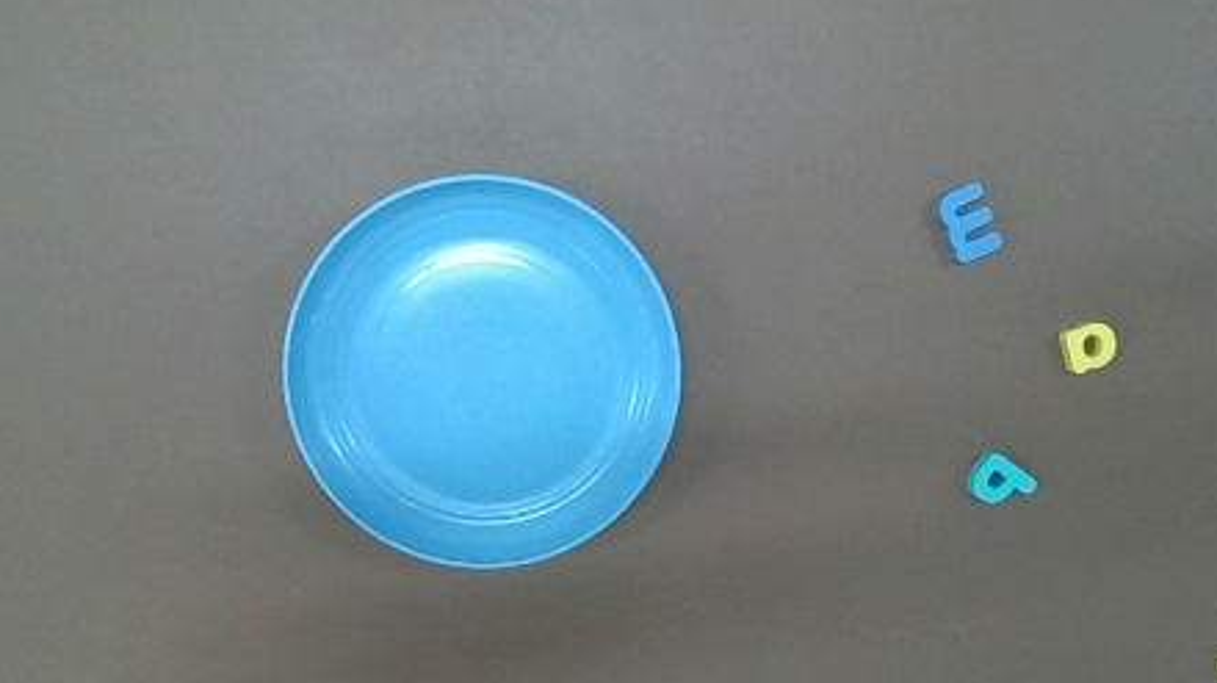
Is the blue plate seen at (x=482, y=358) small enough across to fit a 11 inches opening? Yep
